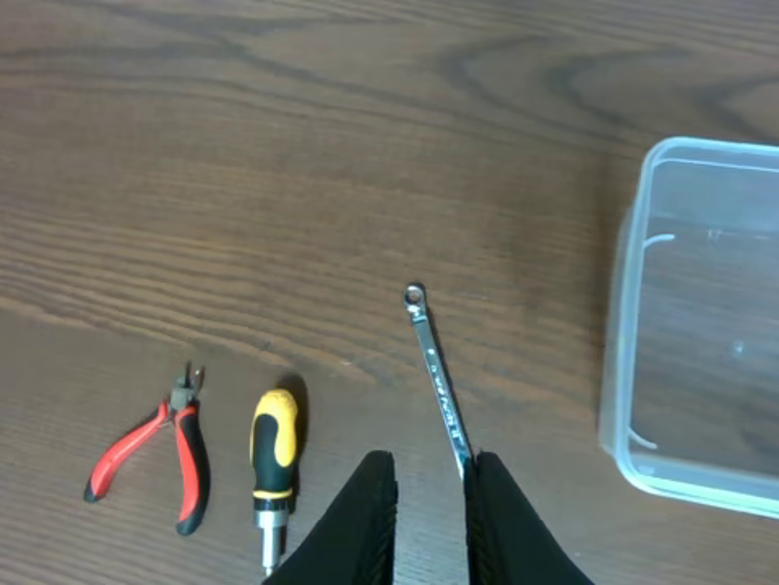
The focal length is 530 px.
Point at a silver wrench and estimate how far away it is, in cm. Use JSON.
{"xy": [414, 293], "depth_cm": 37.4}
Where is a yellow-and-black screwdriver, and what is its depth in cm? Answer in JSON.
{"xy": [273, 433], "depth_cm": 33.5}
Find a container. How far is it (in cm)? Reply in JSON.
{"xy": [774, 411], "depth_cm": 33.9}
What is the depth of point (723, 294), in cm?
35.8
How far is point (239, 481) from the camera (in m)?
0.357
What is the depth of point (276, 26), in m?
0.437
